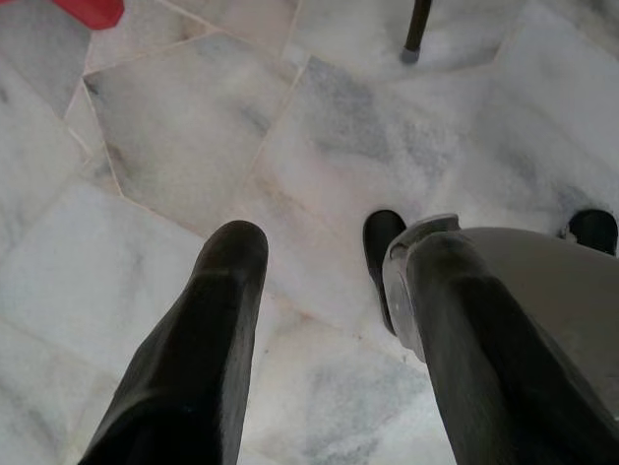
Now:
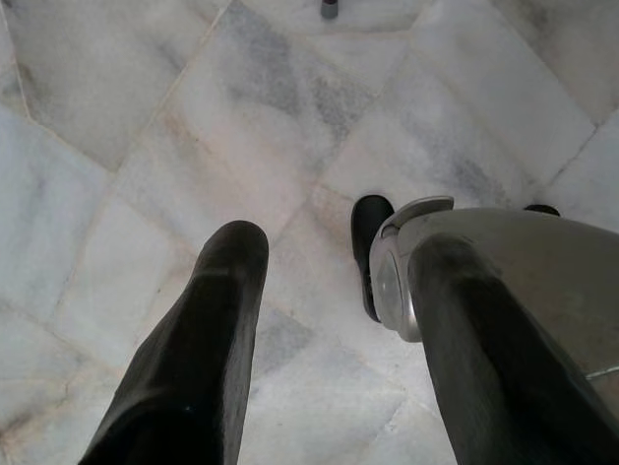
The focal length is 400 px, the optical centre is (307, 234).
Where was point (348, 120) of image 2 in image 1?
[441, 160]
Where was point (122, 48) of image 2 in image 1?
[206, 118]
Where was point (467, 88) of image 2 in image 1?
[559, 112]
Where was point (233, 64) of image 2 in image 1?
[318, 119]
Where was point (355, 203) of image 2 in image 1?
hidden
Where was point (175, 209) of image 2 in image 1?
[275, 268]
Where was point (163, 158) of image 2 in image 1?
[258, 219]
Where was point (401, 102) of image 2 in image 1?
[492, 136]
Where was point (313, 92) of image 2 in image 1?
[402, 136]
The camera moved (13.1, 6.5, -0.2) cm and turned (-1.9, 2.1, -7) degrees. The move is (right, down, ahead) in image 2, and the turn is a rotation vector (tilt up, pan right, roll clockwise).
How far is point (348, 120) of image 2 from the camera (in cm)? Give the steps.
Same point in image 1: (441, 160)
Lens distortion: small
With the camera's turn undone = (441, 160) rotated by (1.9, -2.1, 7) degrees = (434, 163)
Disparity in x = 434 - 348 = 86 px
Pixels from centre = 434 - 307 = 127 px
Depth = (focal length * move right - pixels from centre * move ahead) / disparity = (400 * 13.1 - 127 * (-0.2)) / 86 = (5240 - (-25.4)) / 86 = 5265.4 / 86 = 61.2 cm
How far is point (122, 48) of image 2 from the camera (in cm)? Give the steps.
Same point in image 1: (206, 118)
Lens distortion: small
With the camera's turn undone = (206, 118) rotated by (1.9, -2.1, 7) degrees = (205, 90)
Disparity in x = 205 - 122 = 83 px
Pixels from centre = 205 - 307 = -102 px
Depth = (focal length * move right - pixels from centre * move ahead) / disparity = (400 * 13.1 - (-102) * (-0.2)) / 83 = (5240 - 20.4) / 83 = 5219.6 / 83 = 62.9 cm
